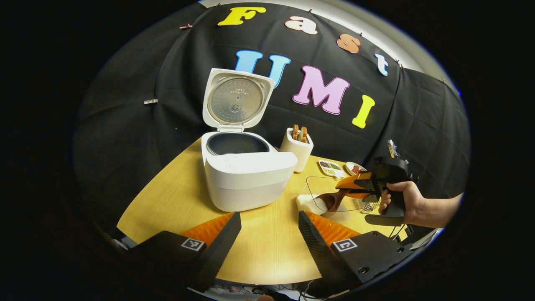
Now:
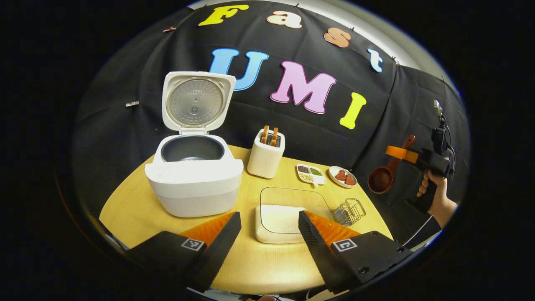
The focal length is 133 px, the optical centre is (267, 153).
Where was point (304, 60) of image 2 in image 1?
[321, 65]
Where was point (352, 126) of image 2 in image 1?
[362, 125]
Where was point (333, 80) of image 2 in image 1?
[347, 84]
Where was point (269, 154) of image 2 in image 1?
[302, 150]
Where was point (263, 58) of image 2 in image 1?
[286, 62]
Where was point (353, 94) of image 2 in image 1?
[364, 96]
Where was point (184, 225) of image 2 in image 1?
hidden
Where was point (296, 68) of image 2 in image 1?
[315, 73]
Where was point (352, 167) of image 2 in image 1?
[363, 163]
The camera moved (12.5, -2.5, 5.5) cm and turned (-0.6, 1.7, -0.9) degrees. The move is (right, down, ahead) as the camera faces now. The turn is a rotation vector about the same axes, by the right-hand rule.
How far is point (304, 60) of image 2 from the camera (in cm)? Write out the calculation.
Same point in image 1: (321, 65)
Lens distortion: too large to triangulate
Depth by eye ≈ 58.0 cm
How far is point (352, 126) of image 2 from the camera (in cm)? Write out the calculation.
Same point in image 1: (362, 125)
Lens distortion: too large to triangulate
Depth by eye ≈ 81.9 cm
